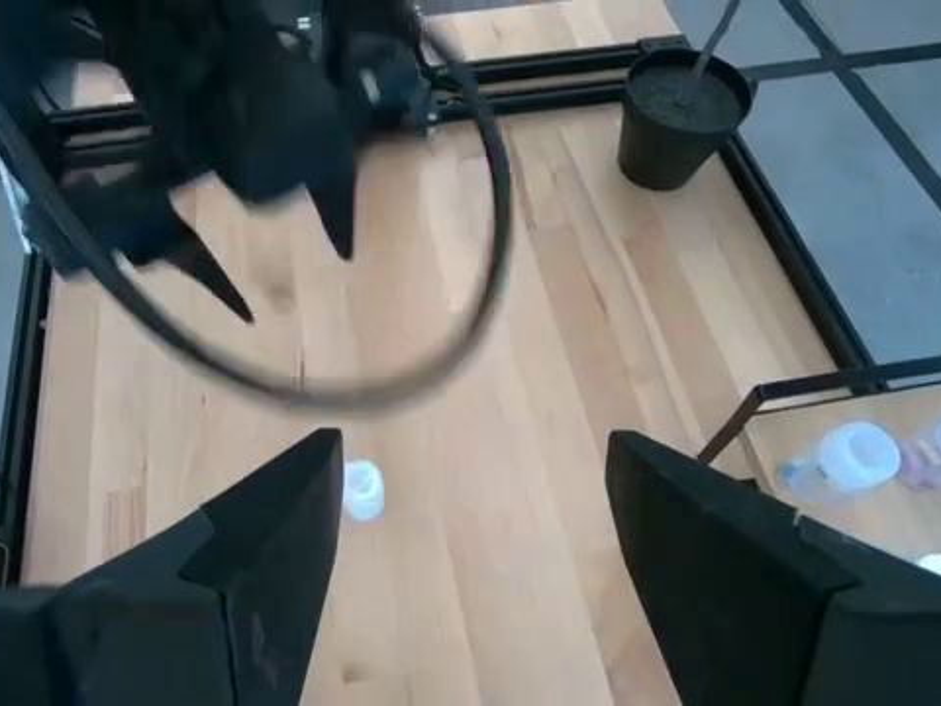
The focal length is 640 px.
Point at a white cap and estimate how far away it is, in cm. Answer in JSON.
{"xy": [857, 450], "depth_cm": 32.3}
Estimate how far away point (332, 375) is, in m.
0.571
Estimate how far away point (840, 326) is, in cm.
58.1
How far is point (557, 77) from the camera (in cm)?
75.2
